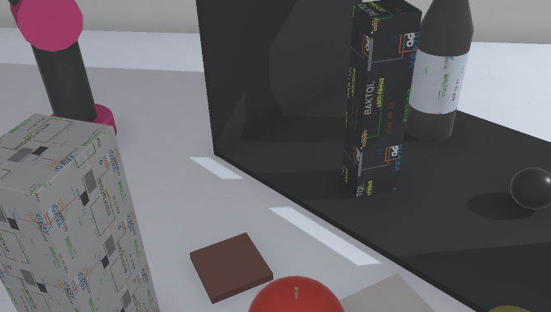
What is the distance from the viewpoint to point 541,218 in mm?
498

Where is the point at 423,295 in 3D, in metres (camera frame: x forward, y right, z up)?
(0.433, 0.131, -0.124)

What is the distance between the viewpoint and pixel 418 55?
57.3cm

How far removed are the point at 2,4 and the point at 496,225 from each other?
3.425 ft

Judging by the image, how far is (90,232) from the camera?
0.300 m

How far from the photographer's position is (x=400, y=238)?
1.570ft

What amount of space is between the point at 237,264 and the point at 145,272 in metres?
0.102

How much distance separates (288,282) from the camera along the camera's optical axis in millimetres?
360

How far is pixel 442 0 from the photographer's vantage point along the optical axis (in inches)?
21.00

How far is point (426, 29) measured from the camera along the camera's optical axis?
552mm

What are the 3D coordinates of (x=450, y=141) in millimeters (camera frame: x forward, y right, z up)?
(616, 220, 18)

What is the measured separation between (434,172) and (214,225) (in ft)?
0.855

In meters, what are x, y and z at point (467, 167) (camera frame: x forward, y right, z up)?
(0.571, 0.224, -0.014)

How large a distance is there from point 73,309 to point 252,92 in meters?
0.371

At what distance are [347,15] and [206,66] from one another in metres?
0.260

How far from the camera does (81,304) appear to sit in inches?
11.92

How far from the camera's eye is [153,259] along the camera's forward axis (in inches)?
18.64
